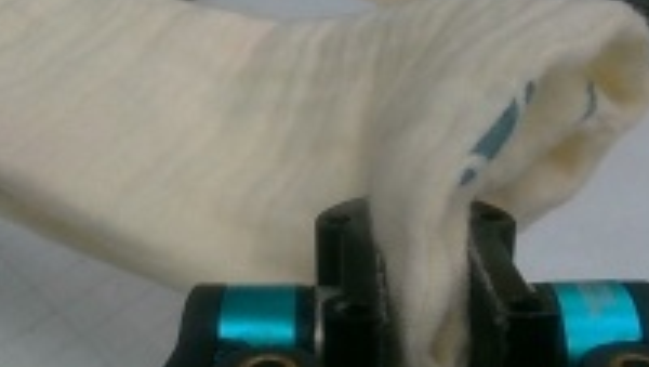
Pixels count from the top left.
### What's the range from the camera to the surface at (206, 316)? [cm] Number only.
8.0

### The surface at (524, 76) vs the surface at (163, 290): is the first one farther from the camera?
Nope

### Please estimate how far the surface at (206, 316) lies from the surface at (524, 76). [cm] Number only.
5.4

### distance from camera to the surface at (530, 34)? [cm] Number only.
10.3

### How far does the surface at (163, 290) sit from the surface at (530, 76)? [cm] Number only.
22.6

